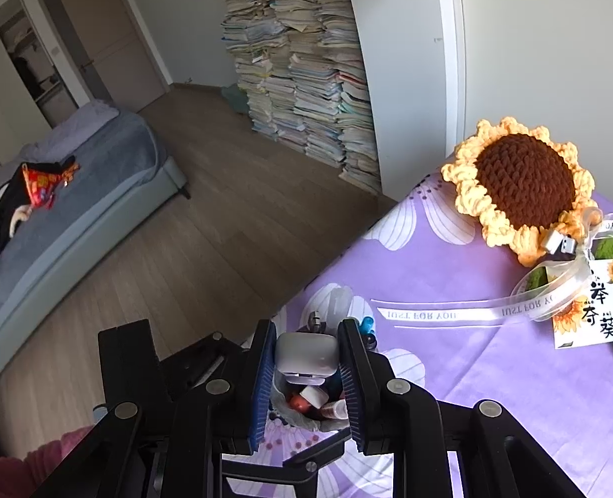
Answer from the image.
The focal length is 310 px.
Would you say the point at (299, 171) lies more than 30 inches from where the camera is?
(A) Yes
(B) No
Answer:
A
Would you say the crochet sunflower at pixel (524, 182) lies more than 7 inches from where the camera is?
(A) Yes
(B) No
Answer:
A
Would you say the knife at pixel (307, 352) lies more than 2 inches from where the camera is?
(A) No
(B) Yes
Answer:
B
Would you say the holder at pixel (299, 414) lies more than 10 inches from where the camera is?
(A) Yes
(B) No
Answer:
B
Would you say the point at (400, 185) lies more than 20 inches from where the camera is?
(A) Yes
(B) No
Answer:
A
